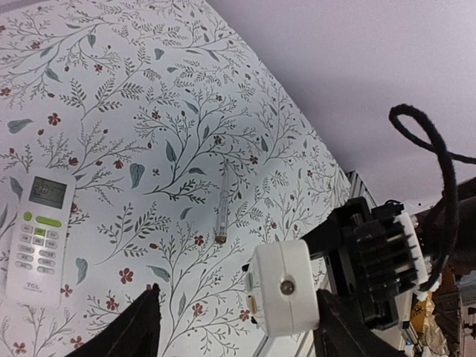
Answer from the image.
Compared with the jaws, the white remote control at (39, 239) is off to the left.
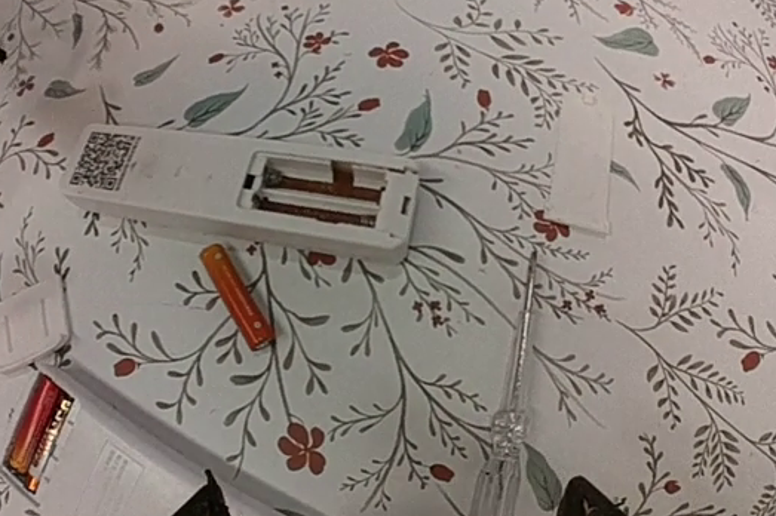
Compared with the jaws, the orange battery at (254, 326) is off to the left.
